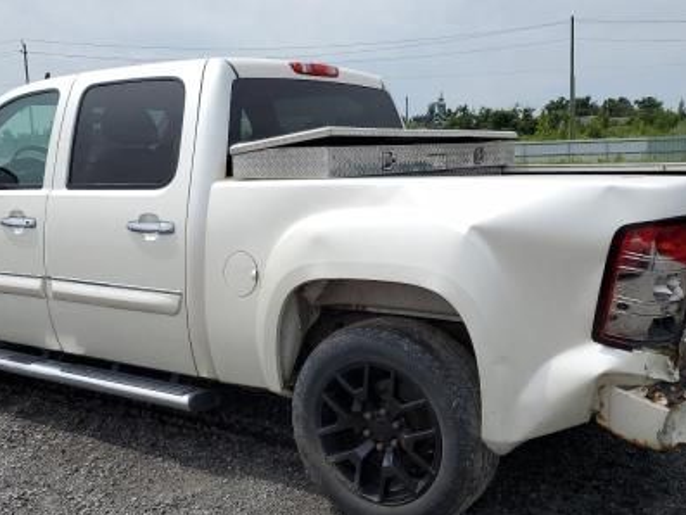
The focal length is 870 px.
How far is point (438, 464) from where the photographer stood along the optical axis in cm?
324

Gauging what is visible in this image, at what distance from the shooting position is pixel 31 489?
3897mm

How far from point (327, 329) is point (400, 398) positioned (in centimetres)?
59

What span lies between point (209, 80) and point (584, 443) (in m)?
2.50

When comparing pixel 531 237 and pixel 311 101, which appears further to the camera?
pixel 311 101

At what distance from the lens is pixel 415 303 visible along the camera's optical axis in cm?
342

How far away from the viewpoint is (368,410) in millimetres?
3421

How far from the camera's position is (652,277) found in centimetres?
288

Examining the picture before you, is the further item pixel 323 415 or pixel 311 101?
pixel 311 101

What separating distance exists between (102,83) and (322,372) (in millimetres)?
1992

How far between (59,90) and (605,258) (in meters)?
3.00

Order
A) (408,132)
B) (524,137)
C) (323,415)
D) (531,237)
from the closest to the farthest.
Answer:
(531,237)
(323,415)
(408,132)
(524,137)

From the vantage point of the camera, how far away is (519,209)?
297 centimetres

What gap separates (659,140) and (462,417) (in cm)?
2793

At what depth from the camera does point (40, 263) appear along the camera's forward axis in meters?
4.39

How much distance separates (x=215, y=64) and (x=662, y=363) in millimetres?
2342

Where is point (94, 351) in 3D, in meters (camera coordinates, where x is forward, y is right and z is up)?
(4.35, -1.26, -0.48)

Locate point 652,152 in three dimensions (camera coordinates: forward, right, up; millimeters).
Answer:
(27582, 9454, 3182)

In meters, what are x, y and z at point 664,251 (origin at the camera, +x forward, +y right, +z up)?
(2.87, 1.03, 0.02)

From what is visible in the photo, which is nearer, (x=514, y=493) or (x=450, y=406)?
(x=450, y=406)

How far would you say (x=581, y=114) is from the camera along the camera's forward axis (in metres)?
54.7

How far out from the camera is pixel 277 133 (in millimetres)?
4203

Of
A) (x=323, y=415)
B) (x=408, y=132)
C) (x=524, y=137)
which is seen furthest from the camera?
(x=524, y=137)
